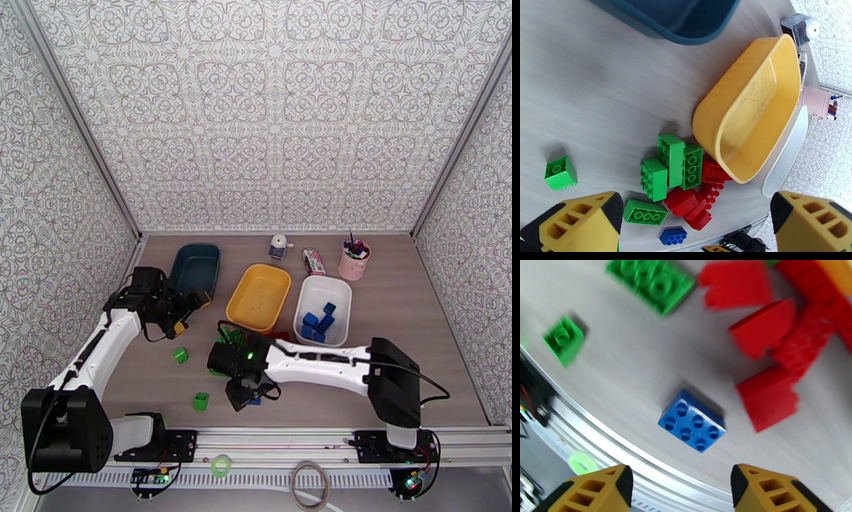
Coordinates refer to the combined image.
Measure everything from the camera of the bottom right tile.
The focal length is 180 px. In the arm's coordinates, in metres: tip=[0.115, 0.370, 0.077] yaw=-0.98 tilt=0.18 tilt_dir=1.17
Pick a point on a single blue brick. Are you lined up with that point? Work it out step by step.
Single blue brick: at (692, 421)
Going straight down, the gripper lands at: (693, 431)
Error right in the image ~ -0.001 m
Error up in the image ~ 0.009 m
Image right, in the arm's axes = (cos(yaw), sin(yaw)) = (cos(-0.98), sin(-0.98)) = (0.557, -0.830)
Image up, in the arm's axes = (-sin(yaw), cos(yaw)) = (0.830, 0.557)
Move = error right * image right + error up * image up = -0.001 * (0.557, -0.830) + 0.009 * (0.830, 0.557) = (0.007, 0.006) m
Goal = tip + move = (0.115, 0.370) + (0.007, 0.006) = (0.122, 0.376) m
Distance to move = sqrt(0.007**2 + 0.006**2) = 0.009 m
Lined up (within 0.02 m)? 0.009 < 0.02, so yes
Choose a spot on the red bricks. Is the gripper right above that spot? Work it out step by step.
Red bricks: at (769, 343)
Going straight down, the gripper lands at: (693, 431)
Error right in the image ~ 0.048 m
Error up in the image ~ 0.070 m
Image right, in the arm's axes = (cos(yaw), sin(yaw)) = (cos(-0.98), sin(-0.98)) = (0.557, -0.830)
Image up, in the arm's axes = (-sin(yaw), cos(yaw)) = (0.830, 0.557)
Move = error right * image right + error up * image up = 0.048 * (0.557, -0.830) + 0.070 * (0.830, 0.557) = (0.085, -0.001) m
Goal = tip + move = (0.115, 0.370) + (0.085, -0.001) = (0.200, 0.369) m
Distance to move = sqrt(0.085**2 + (-0.001)**2) = 0.085 m
Lined up (within 0.02 m)? 0.085 >= 0.02, so no
